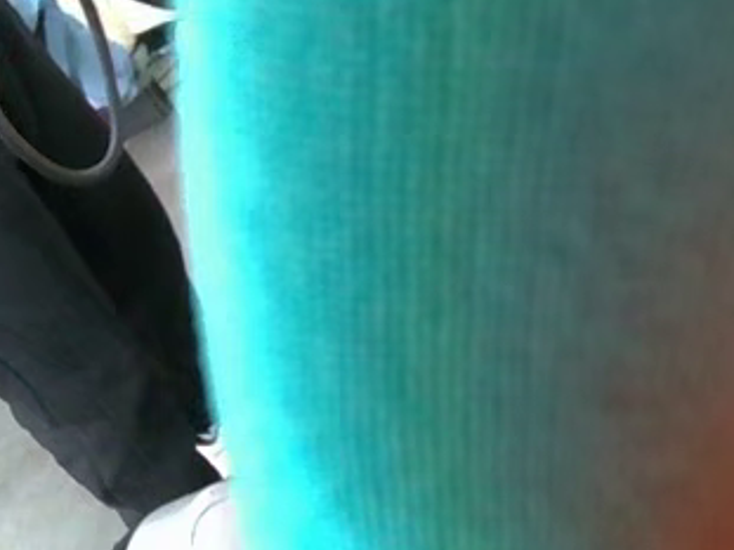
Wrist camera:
Q1. Length of the straight line joining the teal strap at 515,154 and the spot at 449,76 in centimeters? Use a full sentence.
A1. The actual distance between the teal strap at 515,154 and the spot at 449,76 is close to 0.5 cm.

Q2. please estimate depth for the spot at 449,76
(Unit: centimeters) Use a full sentence.
A2. From where the picture was taken, the spot at 449,76 is about 4.8 cm away.

Q3. Depth to the teal strap at 515,154, please. (Unit: centimeters) Use a full sentence.
A3. The distance from the camera to the teal strap at 515,154 is 4.9 cm.

